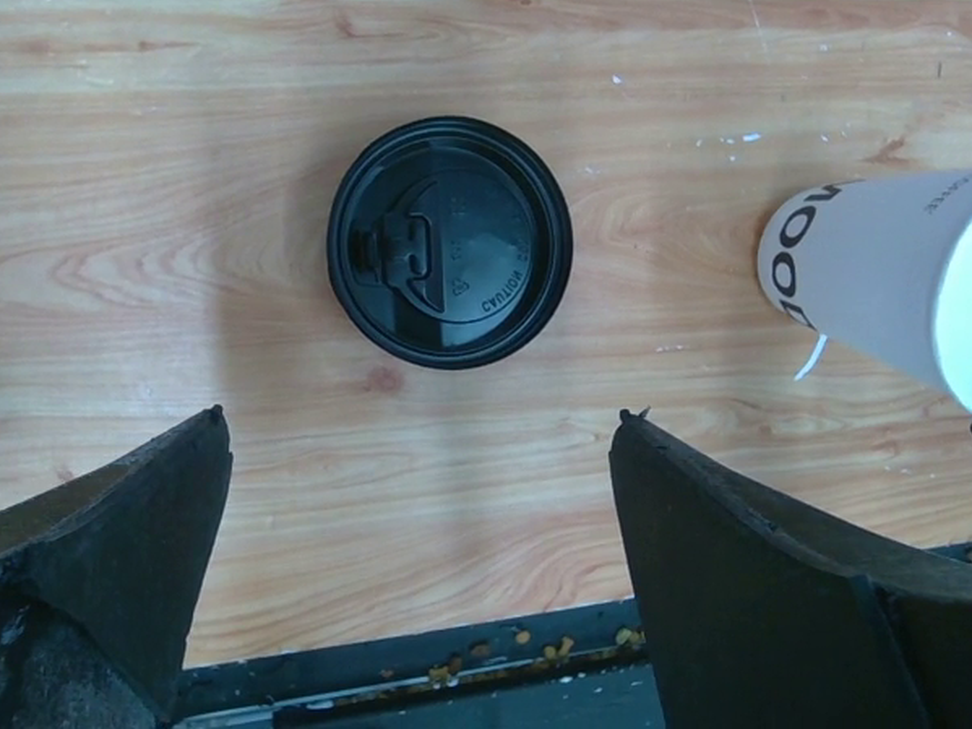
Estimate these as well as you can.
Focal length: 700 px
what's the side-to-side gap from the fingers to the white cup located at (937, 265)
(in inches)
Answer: right: 6.2in
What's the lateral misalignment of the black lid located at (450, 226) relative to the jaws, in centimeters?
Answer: right: 1.0cm
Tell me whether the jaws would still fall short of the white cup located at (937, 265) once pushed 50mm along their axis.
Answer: yes
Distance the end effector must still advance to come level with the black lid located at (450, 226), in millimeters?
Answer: 125mm
